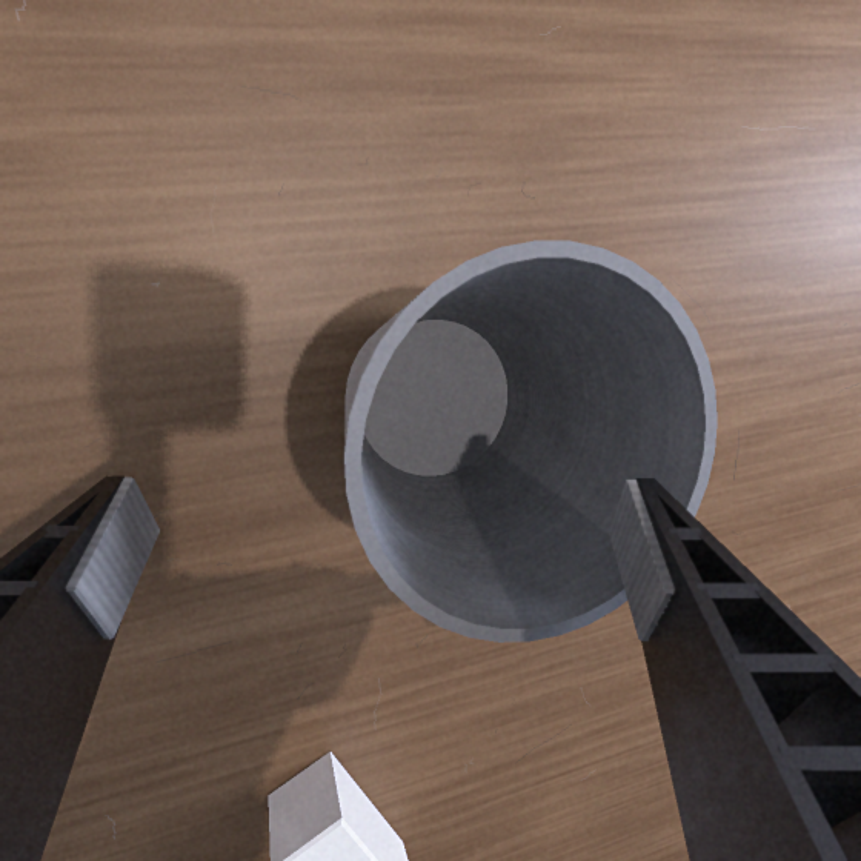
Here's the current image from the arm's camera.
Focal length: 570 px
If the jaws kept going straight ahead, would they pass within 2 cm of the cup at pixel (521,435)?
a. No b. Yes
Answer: a
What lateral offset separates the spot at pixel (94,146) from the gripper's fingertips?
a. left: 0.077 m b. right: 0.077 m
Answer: a
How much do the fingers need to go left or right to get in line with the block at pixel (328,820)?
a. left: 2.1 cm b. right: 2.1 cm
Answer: a
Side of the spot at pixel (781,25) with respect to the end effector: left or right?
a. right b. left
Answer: a
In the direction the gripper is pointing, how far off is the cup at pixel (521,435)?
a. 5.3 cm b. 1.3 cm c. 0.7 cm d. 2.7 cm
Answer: a
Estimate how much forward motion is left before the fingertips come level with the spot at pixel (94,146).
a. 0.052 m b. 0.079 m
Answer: b
